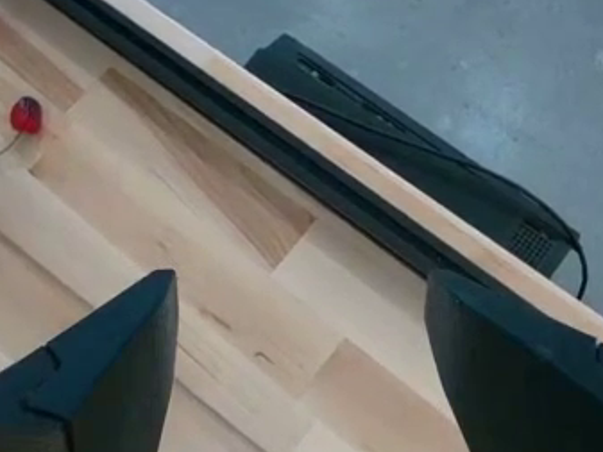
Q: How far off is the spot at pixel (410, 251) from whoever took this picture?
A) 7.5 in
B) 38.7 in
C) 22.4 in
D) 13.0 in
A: D)
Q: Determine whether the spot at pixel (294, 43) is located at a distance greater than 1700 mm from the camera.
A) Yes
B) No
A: B)
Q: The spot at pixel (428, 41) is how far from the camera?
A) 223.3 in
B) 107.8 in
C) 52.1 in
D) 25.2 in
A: C)
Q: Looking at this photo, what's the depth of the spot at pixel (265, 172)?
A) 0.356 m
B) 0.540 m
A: A)
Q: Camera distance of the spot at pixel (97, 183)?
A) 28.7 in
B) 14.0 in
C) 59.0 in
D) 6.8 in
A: B)
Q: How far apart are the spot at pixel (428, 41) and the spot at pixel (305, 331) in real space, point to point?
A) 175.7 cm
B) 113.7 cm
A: B)
